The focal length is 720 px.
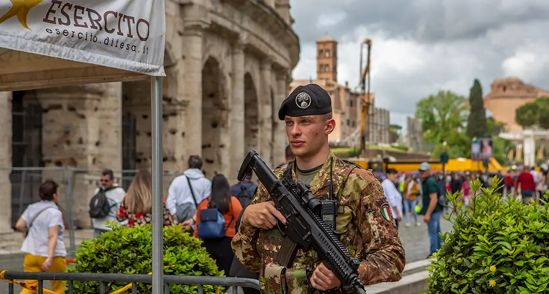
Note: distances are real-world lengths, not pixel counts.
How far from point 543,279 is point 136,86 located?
21063 millimetres

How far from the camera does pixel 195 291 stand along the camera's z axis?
18.0ft

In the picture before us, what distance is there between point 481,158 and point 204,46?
20124mm

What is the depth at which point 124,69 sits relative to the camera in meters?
4.48

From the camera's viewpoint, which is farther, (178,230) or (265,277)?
(178,230)

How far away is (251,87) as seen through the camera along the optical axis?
1292 inches

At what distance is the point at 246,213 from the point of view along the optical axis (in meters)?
3.58

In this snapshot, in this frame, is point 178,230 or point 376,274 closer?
point 376,274

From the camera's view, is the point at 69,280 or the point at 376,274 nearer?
the point at 376,274

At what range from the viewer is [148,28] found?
468 centimetres

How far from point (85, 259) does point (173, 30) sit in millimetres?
17342

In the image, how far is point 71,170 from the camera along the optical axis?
15.5 meters

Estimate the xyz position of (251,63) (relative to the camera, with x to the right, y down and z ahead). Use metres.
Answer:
(-1.01, -3.69, 31.89)

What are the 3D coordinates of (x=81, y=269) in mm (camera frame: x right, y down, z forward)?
(-1563, 986, 5855)

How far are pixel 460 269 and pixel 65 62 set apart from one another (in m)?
3.24

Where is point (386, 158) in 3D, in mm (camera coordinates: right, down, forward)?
(6134, 630, 39781)

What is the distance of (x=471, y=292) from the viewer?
488 centimetres

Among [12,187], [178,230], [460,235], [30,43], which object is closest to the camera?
[30,43]

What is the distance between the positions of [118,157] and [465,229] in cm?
1532

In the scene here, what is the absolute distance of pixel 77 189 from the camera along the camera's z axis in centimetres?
1717

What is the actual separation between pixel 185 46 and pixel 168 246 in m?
18.1

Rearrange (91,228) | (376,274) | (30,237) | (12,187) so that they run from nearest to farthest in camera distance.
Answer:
(376,274) → (30,237) → (12,187) → (91,228)

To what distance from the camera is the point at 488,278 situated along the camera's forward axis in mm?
4809
